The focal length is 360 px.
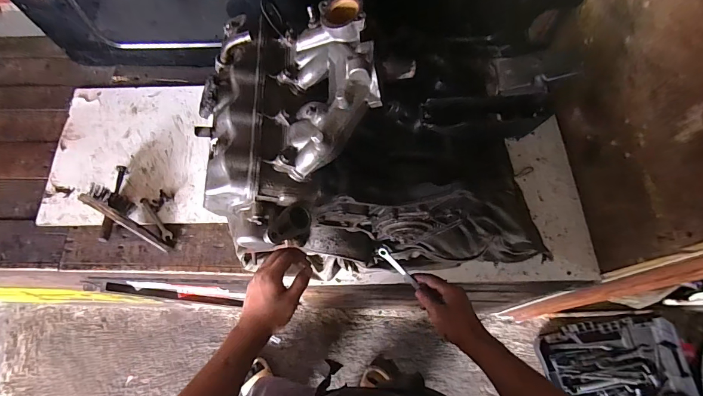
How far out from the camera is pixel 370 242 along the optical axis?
70.8cm

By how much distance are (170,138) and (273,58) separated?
0.425 metres

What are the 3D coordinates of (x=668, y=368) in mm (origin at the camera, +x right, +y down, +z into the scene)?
(1029, 559, 1241)

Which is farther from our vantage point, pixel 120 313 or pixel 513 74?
pixel 120 313

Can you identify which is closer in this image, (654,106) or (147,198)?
(654,106)

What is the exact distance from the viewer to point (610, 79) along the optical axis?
712 millimetres

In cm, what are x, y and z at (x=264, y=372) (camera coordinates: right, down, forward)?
(-30.4, 60.5, 123.1)

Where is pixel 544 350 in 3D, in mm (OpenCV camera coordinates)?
(641, 513, 1248)

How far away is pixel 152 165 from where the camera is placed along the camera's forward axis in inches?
31.64

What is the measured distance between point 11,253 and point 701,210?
1228mm

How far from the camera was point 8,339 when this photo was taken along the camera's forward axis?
1.239m

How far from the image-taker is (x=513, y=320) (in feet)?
4.349

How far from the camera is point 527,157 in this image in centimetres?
83.5

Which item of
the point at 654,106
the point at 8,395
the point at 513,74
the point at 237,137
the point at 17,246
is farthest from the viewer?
the point at 8,395

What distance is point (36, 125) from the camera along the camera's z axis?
84.5cm

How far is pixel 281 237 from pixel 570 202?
0.646 meters

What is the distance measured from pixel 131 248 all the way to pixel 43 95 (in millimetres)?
491

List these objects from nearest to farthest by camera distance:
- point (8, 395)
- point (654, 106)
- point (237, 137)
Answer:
point (237, 137) < point (654, 106) < point (8, 395)

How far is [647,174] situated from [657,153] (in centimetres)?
3.6

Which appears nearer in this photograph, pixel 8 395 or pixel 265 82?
pixel 265 82

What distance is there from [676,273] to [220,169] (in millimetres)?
794

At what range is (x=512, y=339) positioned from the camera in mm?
1303

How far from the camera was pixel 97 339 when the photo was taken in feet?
4.130
